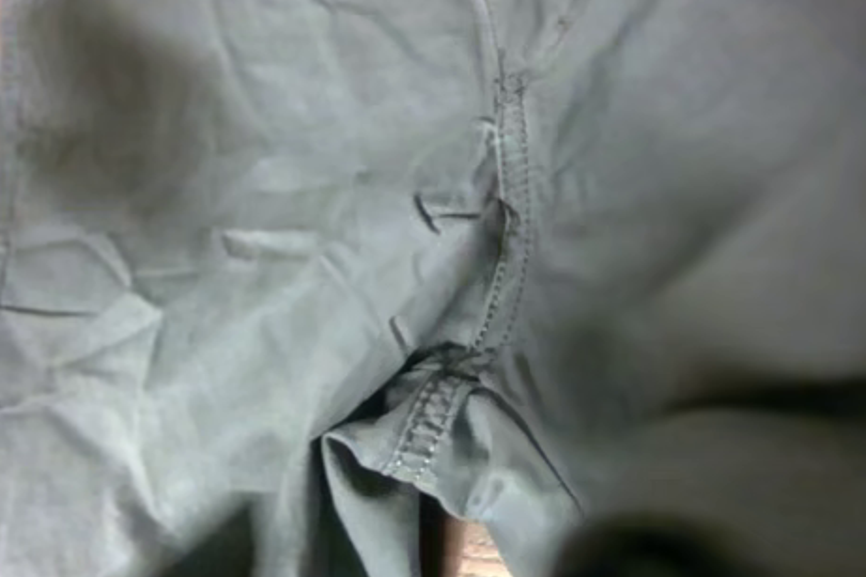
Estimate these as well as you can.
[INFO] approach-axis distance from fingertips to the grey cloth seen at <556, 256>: 10.6 centimetres
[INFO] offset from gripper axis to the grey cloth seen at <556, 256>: Right: 3.7 centimetres; up: 1.2 centimetres
